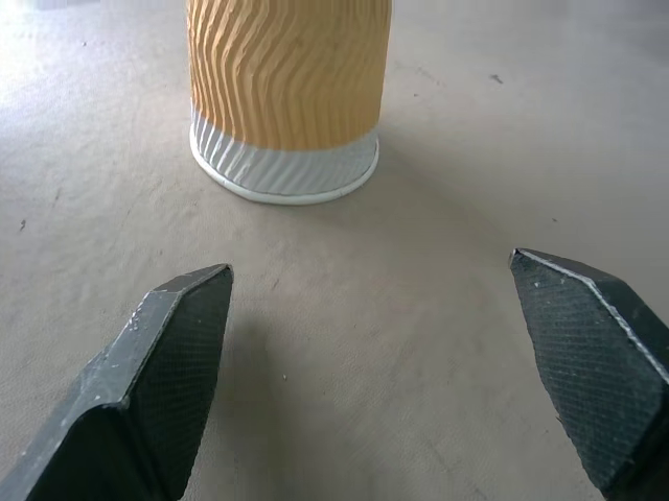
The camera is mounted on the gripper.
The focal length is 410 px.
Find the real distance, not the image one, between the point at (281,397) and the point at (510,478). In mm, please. 57 mm
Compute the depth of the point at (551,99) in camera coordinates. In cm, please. 21.0 cm
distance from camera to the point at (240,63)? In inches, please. 4.5 in
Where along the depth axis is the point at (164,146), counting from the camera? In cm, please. 16.0 cm
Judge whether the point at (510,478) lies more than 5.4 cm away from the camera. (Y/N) Y
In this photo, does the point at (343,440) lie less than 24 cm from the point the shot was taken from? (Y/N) Y
